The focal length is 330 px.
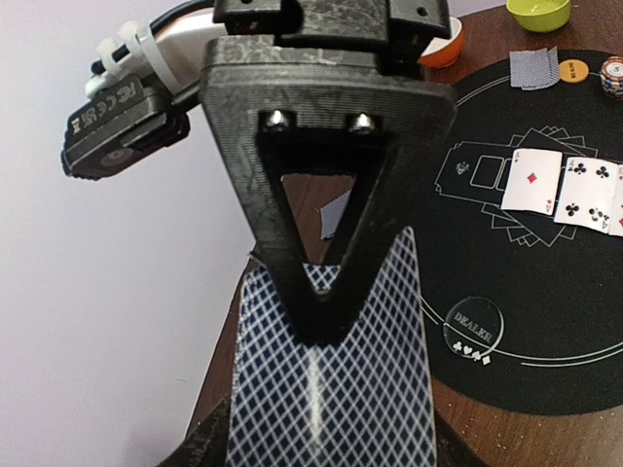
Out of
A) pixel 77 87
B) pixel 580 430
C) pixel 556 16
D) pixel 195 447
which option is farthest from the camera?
pixel 77 87

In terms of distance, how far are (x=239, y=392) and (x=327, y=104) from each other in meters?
0.076

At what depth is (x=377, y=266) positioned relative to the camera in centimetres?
8.7

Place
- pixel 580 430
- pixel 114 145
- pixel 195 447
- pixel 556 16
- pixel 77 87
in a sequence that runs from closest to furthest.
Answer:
pixel 195 447, pixel 114 145, pixel 580 430, pixel 556 16, pixel 77 87

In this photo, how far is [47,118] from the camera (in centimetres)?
37.4

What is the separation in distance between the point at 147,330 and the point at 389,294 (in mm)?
547

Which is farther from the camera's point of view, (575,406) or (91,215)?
(91,215)

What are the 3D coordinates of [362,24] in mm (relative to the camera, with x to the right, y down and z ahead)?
(10, -53, 67)

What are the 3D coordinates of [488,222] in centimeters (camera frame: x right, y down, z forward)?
(18.5, -2.3, 33.0)

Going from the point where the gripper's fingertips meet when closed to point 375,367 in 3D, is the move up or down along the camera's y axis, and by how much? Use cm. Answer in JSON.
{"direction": "up", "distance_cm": 2.1}

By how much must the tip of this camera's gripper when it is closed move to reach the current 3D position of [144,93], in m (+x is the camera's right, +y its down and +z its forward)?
(-0.066, -0.108, 0.008)

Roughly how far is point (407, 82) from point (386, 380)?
72 millimetres

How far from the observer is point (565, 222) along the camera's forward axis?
26.5cm

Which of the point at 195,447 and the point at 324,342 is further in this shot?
the point at 324,342

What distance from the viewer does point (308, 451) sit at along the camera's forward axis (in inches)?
2.68

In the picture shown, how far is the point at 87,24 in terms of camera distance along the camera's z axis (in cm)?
38.8

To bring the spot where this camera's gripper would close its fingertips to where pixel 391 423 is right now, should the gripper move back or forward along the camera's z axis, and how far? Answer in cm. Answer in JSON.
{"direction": "back", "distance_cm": 2.7}

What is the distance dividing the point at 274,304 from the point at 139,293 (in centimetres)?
50.7

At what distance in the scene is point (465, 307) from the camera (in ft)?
1.005

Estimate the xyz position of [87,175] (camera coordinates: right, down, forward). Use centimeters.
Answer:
(-10.4, -3.0, 11.8)

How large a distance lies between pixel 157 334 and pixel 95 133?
0.511 metres

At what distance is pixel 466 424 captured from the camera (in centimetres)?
25.4

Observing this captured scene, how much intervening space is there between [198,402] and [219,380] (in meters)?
0.084

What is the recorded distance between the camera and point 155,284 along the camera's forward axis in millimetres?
519

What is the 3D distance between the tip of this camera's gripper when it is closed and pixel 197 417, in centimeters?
57.1

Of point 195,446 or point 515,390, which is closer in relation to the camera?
point 195,446

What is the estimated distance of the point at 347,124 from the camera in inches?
2.99
